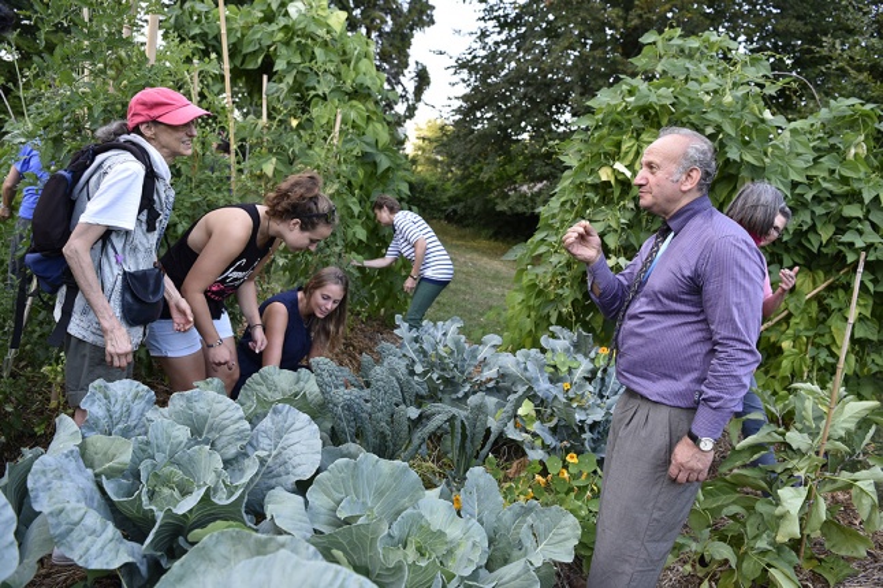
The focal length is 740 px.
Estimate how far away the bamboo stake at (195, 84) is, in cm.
408.2
